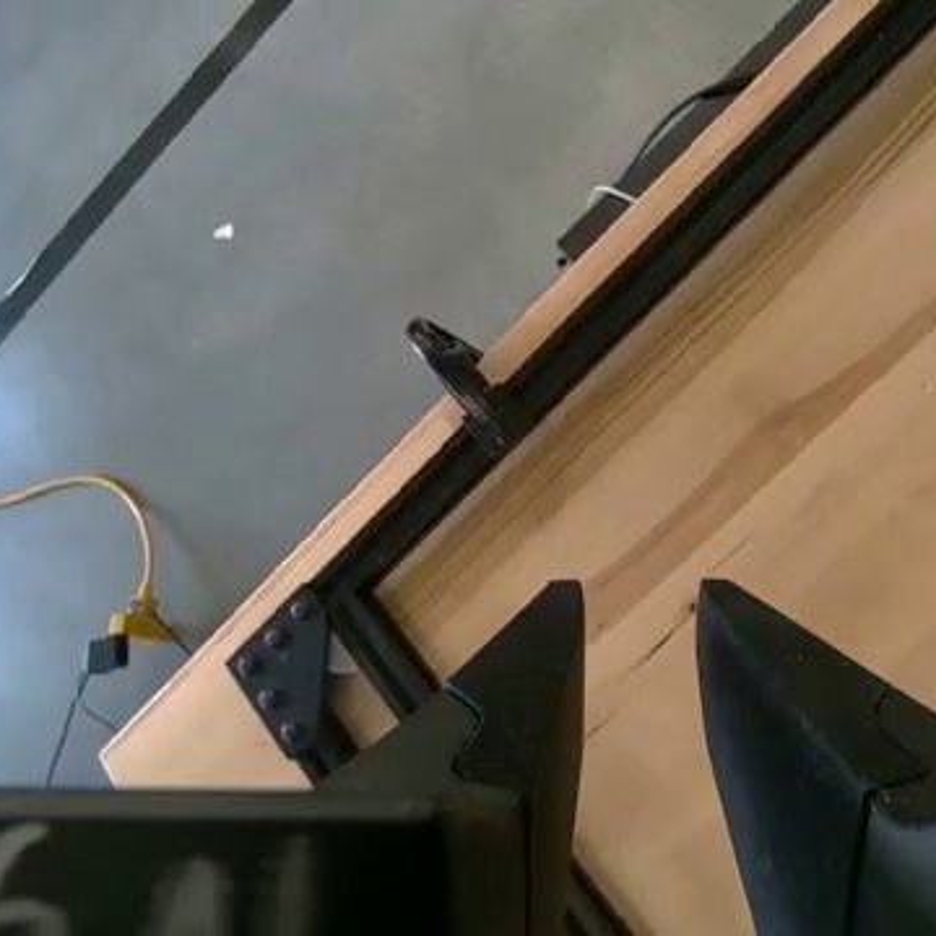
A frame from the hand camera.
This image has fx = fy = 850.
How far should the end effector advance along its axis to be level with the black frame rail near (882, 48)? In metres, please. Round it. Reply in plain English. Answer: The approach depth from the fingertips to the black frame rail near (882, 48) is about 0.32 metres.
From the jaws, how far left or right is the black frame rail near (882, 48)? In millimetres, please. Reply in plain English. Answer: The off-center distance of the black frame rail near (882, 48) from the gripper centerline is 126 millimetres to the right.
